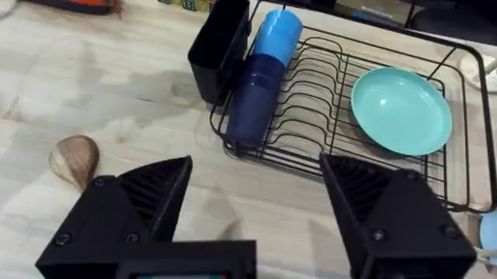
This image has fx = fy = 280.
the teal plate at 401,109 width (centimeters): 17.4
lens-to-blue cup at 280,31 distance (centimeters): 48.2
